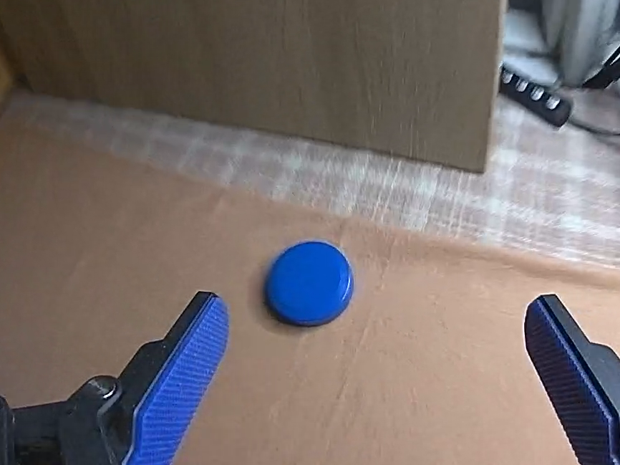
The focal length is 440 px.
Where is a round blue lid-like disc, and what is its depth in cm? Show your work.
Pixel: (310, 276)
Edges: (265, 283), (353, 283)
Span in pixels = 353 − 265 = 88 px
Real span ≈ 5.1 cm
Depth = focal length × real span ÷ span in pixels = 440 × 5.1 ÷ 88 = 25.5 cm
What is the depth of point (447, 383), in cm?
21.2
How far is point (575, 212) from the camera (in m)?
0.261
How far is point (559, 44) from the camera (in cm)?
31.1
